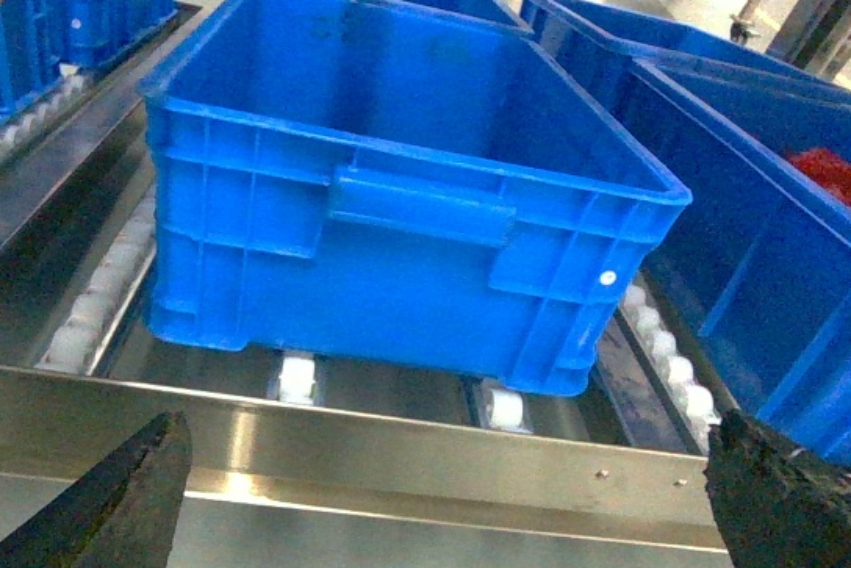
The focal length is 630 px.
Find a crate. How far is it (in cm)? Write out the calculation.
Location: (391, 185)
Opposite edges: (152, 153), (672, 223)
Size in pixels = √((672 − 152)² + (223 − 153)²) = 525 px
Actual size ≈ 30.8 cm
Distance = focal length × actual size / size in pixels = 630 × 30.8 / 525 = 37.0 cm
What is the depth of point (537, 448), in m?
0.456
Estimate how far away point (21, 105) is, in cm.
65.3
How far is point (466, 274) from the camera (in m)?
0.382
